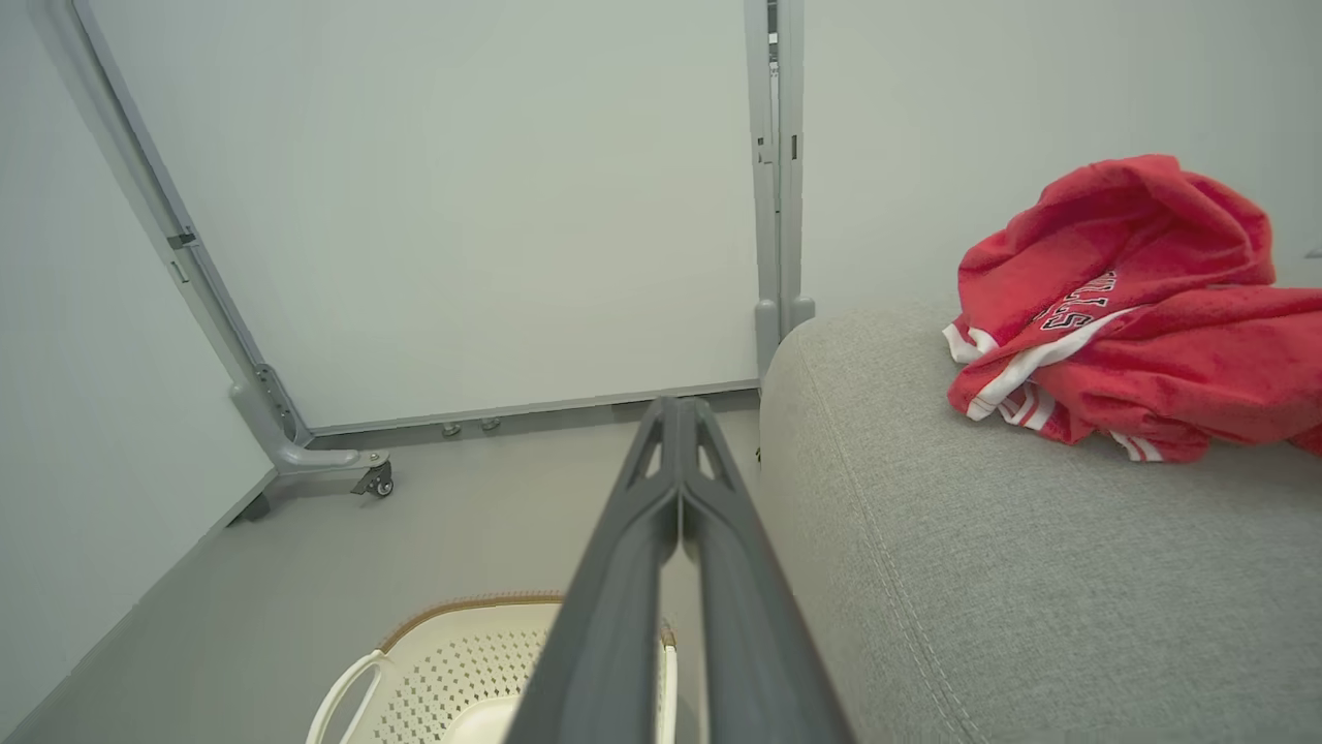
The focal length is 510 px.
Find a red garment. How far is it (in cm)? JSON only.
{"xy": [1127, 334], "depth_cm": 27.6}
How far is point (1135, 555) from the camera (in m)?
0.236
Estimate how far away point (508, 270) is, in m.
0.882
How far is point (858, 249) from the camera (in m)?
0.853
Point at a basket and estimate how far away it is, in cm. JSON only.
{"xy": [451, 662], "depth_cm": 52.9}
